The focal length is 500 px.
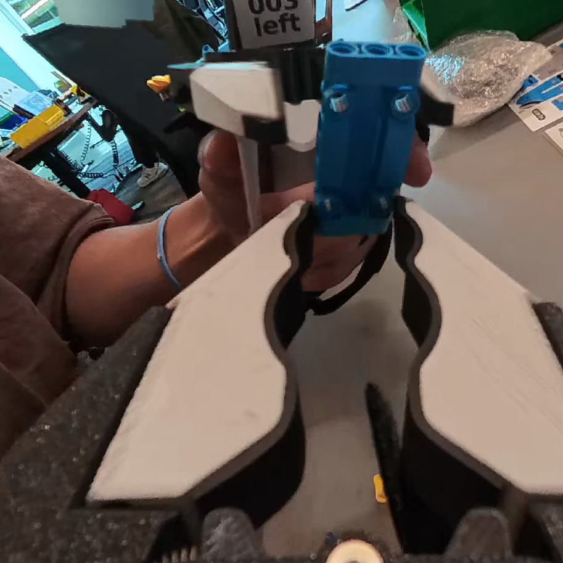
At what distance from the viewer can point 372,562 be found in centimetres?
5.4

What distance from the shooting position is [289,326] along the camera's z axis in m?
0.11

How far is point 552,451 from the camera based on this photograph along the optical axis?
6.4 centimetres

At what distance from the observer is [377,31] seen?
2.621 ft

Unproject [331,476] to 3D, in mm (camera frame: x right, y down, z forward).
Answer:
(28, 98, 254)

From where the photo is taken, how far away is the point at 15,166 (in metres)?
0.47

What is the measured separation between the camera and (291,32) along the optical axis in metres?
0.25

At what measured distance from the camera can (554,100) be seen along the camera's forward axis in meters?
0.36

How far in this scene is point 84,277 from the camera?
44.9cm

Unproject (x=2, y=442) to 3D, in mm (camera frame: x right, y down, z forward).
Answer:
(-170, 100, 353)

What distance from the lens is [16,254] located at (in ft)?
1.44

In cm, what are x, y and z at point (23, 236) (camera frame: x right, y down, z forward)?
(-20.3, -3.9, 44.4)
